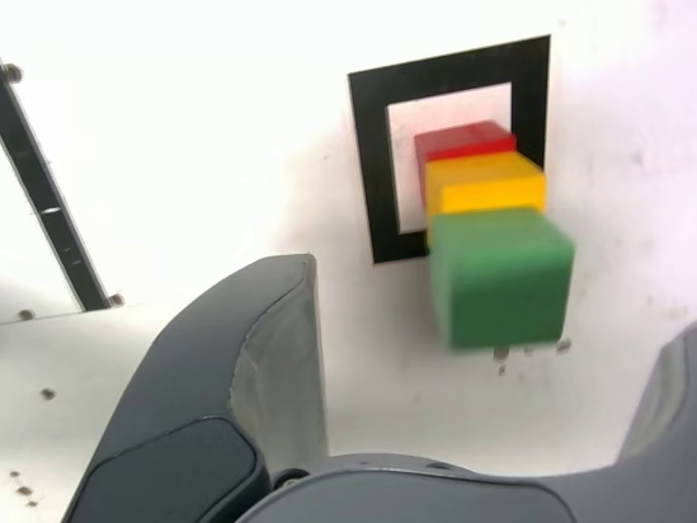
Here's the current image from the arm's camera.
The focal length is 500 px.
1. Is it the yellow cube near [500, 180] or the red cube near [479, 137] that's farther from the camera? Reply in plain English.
The more distant is the red cube.
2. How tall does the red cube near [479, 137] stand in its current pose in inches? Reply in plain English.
It's 1.6in tall.
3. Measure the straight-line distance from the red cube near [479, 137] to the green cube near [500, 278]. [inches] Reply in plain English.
Roughly 3.6in in a straight line.
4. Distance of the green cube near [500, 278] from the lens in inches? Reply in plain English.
Its depth is about 6.8in.
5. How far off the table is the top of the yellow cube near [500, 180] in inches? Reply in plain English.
Its top is 3.2in up.
